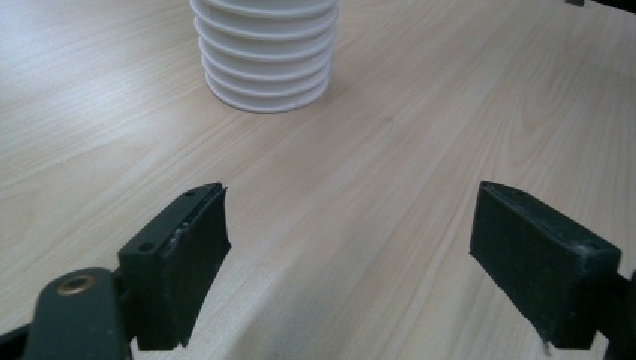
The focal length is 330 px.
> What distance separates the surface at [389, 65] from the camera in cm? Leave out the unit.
26.1
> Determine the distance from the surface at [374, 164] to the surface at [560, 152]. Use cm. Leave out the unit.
13.0
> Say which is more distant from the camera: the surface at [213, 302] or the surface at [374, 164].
surface at [374, 164]
